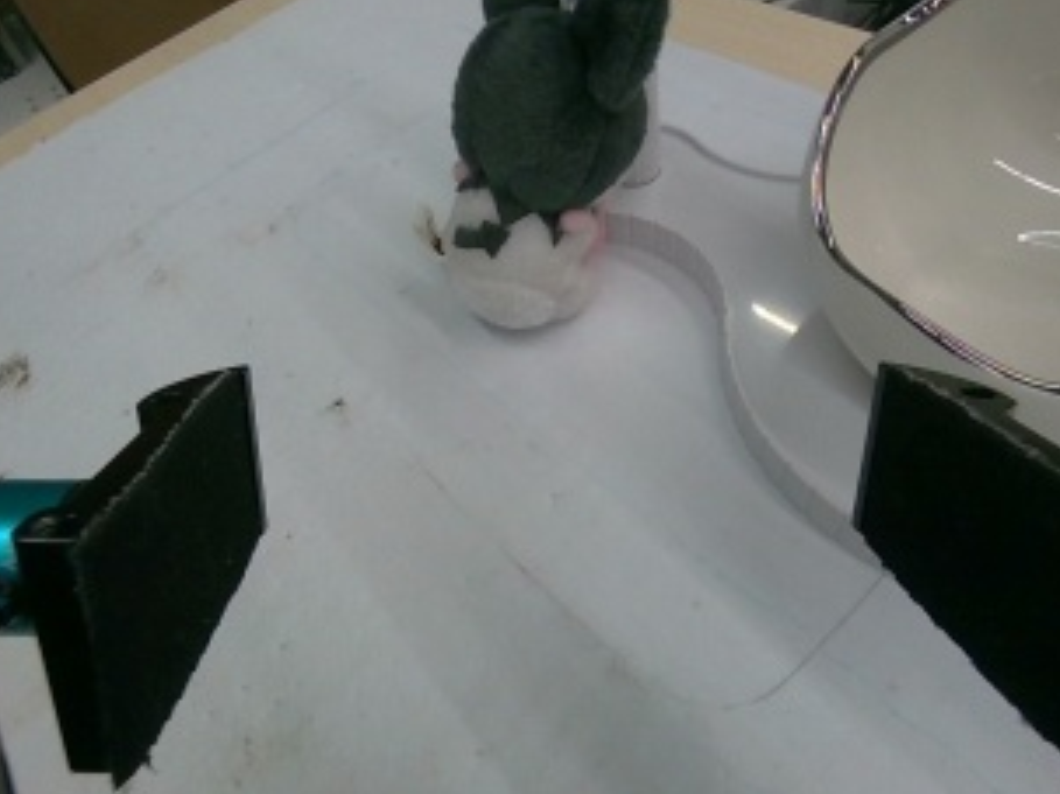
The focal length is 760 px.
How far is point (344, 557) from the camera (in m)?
0.23
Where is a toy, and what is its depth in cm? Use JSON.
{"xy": [557, 61], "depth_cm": 21.5}
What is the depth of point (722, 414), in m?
0.24
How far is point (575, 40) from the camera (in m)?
0.21
